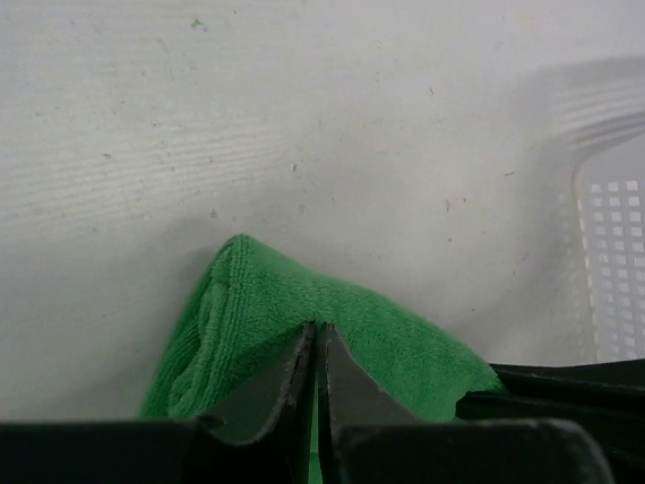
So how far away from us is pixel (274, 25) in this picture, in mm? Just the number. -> 201
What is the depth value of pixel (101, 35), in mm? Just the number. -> 166
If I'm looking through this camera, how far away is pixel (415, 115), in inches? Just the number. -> 9.7
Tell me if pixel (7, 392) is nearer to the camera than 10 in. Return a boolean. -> true
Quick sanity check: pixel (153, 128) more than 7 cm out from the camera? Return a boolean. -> true
